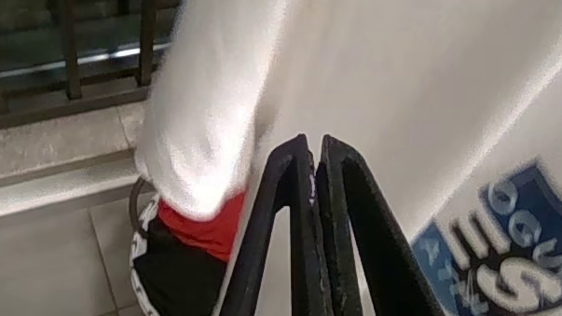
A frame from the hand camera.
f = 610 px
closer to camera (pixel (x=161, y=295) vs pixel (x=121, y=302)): pixel (x=161, y=295)
